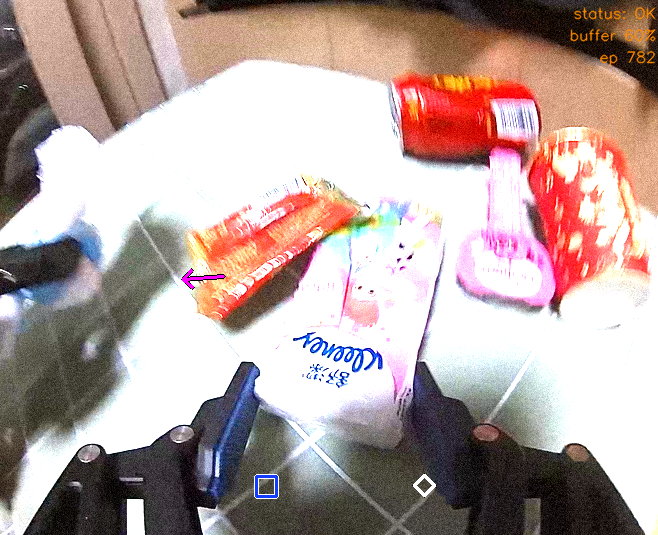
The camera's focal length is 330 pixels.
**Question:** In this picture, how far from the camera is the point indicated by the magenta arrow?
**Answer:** 174 millimeters.

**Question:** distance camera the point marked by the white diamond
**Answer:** 99 millimeters.

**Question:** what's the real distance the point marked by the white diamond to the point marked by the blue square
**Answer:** 60 millimeters.

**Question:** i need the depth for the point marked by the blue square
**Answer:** 105 millimeters.

